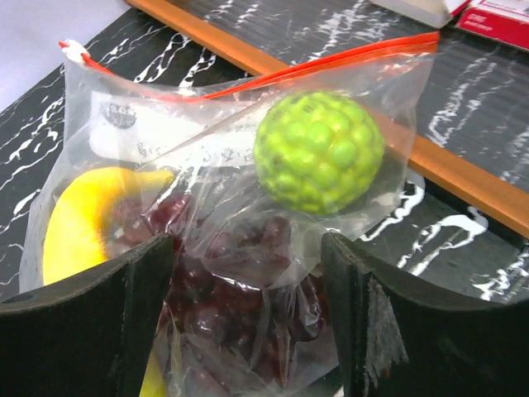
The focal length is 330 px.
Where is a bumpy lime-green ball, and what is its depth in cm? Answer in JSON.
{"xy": [318, 146], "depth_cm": 16.5}
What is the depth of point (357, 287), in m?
0.09
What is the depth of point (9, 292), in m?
0.27
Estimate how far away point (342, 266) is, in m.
0.11
